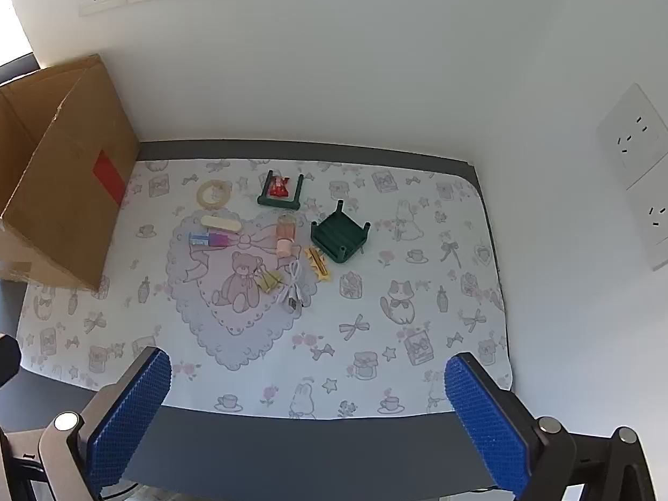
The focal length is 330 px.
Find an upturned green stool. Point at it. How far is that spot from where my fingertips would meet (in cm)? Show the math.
Where the fingertips would meet: pixel (306, 354), depth ≈ 12.9 cm
Upturned green stool: pixel (339, 238), depth ≈ 44.6 cm
Ahead = object depth - fingertip depth = 44.6 - 12.9 = 31.7 cm
Right of the fingertips ≈ 4.7 cm
Down from the fingertips ≈ -7.0 cm
Total distance = sqrt(ahead^2 + right^2 + down^2) = sqrt(31.7^2 + 4.7^2 + (-7.0)^2) = 32.8 cm
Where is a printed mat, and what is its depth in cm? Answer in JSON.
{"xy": [412, 336], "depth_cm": 42.1}
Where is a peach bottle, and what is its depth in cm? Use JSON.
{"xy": [286, 236], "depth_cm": 45.6}
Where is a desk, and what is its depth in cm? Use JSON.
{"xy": [305, 449], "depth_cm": 34.7}
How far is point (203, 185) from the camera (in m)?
0.475
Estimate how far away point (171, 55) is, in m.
0.381
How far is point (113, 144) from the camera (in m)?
0.414
